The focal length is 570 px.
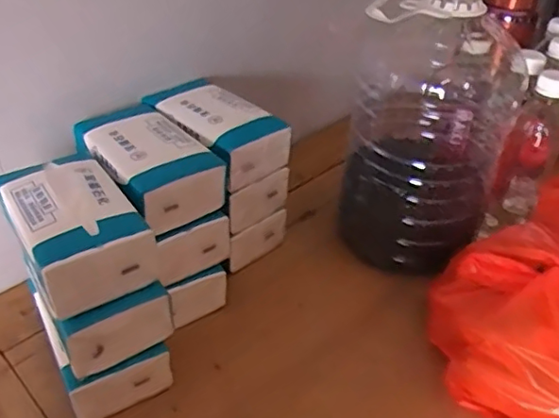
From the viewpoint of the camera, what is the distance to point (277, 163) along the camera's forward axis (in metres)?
0.620

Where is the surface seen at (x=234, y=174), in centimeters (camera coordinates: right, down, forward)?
(-4.7, -3.6, 58.2)

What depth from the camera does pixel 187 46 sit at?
82.8cm

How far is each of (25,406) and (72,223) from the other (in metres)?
0.183

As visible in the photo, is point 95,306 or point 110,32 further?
point 110,32

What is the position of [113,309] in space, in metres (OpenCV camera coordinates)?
(-0.136, 0.081, 0.465)

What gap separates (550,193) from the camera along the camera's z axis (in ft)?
2.347

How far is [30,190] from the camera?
48.2 cm

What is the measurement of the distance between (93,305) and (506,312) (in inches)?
13.79

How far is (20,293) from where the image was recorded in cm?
62.3

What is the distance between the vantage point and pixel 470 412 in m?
0.526

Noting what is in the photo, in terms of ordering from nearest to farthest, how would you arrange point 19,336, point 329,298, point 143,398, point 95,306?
1. point 95,306
2. point 143,398
3. point 19,336
4. point 329,298

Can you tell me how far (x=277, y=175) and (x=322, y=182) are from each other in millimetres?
190

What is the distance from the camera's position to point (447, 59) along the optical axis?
2.215 feet

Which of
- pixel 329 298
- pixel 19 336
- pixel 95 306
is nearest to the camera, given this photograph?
pixel 95 306

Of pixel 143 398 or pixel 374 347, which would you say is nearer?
pixel 143 398

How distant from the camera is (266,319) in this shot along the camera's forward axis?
0.610m

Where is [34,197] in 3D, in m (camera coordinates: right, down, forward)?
(-0.209, -0.010, 0.475)

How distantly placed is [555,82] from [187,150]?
15.04 inches

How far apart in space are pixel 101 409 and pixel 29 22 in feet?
1.284

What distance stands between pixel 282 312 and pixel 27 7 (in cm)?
41.2

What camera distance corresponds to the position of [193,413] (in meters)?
0.522

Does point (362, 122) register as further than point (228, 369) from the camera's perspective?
Yes
